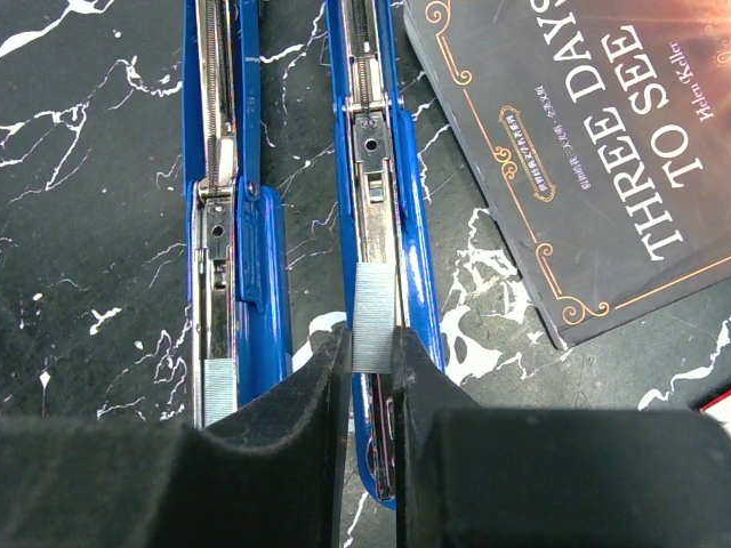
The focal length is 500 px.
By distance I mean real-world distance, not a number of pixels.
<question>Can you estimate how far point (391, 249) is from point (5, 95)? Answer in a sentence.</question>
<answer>I'd say 19 centimeters.</answer>
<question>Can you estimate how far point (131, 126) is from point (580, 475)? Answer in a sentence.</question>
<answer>I'd say 23 centimeters.</answer>
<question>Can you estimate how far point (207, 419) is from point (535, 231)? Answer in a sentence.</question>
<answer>I'd say 13 centimeters.</answer>
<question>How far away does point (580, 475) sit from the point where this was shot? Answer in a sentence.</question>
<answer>The depth is 3 centimeters.</answer>
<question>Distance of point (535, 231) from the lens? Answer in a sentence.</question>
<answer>Point (535, 231) sits about 18 centimeters away.</answer>
